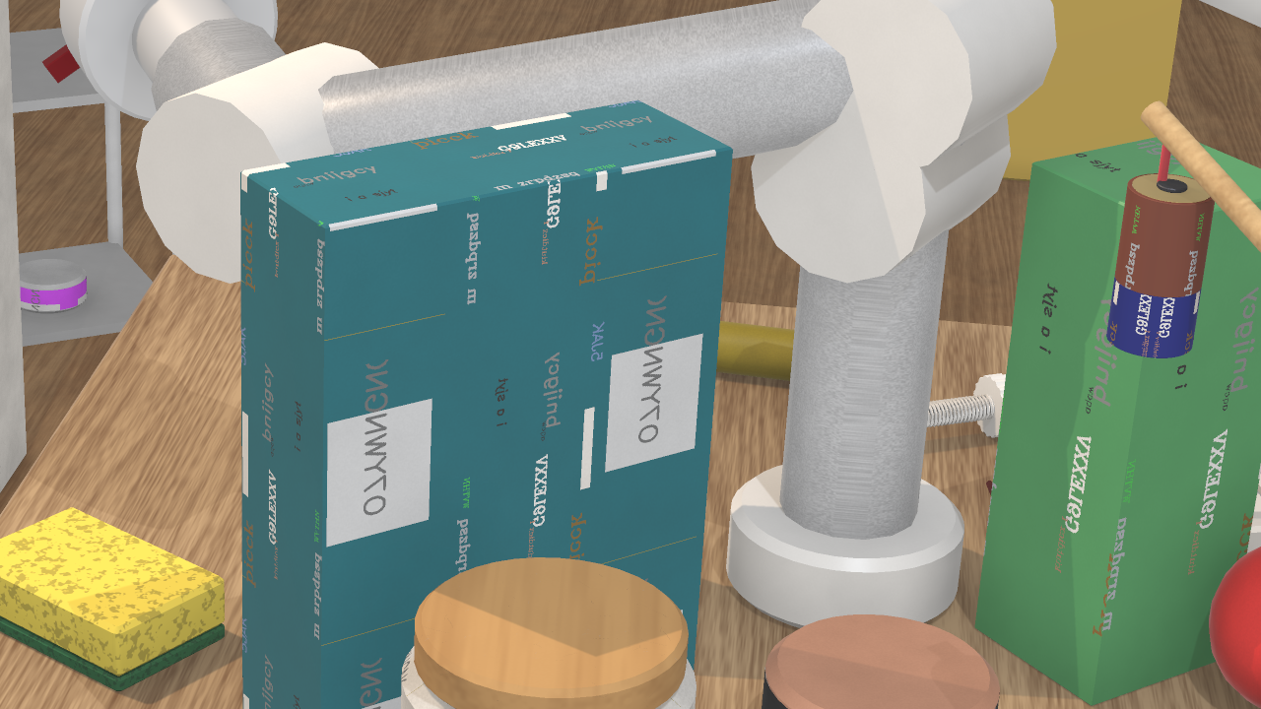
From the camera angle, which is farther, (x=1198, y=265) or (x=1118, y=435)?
(x=1118, y=435)

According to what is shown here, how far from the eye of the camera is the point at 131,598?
1005 millimetres

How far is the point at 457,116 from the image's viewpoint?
985 mm

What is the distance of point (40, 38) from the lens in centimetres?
306.3

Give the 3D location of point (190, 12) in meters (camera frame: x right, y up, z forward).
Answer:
(-0.175, 0.136, 1.072)

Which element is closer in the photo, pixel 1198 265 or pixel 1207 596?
pixel 1198 265

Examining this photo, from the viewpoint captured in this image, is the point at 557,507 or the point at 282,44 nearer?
the point at 557,507

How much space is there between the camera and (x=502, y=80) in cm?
98.7

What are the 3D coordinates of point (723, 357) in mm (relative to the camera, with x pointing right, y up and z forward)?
(44, -2, 1269)

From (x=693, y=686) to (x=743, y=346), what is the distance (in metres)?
0.466

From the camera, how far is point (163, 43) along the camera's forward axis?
106.6 cm

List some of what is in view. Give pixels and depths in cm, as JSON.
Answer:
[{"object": "battery", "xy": [1160, 266], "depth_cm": 79.7}]

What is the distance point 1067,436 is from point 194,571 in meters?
0.334

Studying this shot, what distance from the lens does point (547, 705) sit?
772mm

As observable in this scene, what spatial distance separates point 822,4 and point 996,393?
0.305 meters

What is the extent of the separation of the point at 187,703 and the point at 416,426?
20.3cm

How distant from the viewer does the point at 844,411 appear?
1041 millimetres

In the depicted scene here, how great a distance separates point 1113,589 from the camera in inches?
39.56
